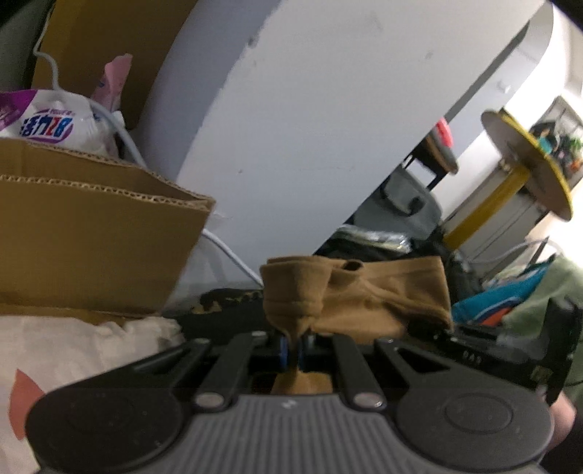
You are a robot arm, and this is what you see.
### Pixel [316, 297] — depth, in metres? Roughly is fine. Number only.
0.11

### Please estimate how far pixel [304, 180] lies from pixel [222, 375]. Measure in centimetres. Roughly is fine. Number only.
21

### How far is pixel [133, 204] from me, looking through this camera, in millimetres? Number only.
149

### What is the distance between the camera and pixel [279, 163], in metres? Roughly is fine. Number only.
0.22

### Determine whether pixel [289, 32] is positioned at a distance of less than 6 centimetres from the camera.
No

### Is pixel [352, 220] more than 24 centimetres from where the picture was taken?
Yes

